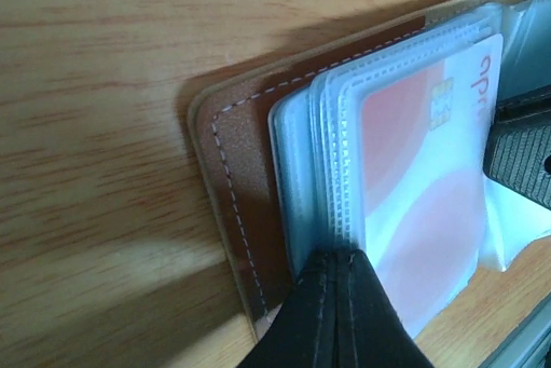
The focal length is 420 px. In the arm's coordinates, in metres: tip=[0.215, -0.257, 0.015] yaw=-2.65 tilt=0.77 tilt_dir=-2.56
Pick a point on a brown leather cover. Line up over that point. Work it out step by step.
Brown leather cover: pixel (228, 116)
Going straight down, the gripper lands at: (311, 254)
Error right in the image ≈ -0.020 m
Error up in the image ≈ 0.041 m
Image right, in the arm's axes = (cos(yaw), sin(yaw)) = (cos(-2.65), sin(-2.65)) = (-0.882, -0.472)
Image up, in the arm's axes = (-sin(yaw), cos(yaw)) = (0.472, -0.882)
Move = error right × image right + error up × image up = -0.020 × (-0.882, -0.472) + 0.041 × (0.472, -0.882) = (0.037, -0.027) m
Target = tip + move = (0.215, -0.257) + (0.037, -0.027) = (0.252, -0.284) m
Length of the move = √(0.037² + (-0.027)²) = 0.046 m
Lined up before moving (within 0.02 m)? 0.046 ≥ 0.02, so no
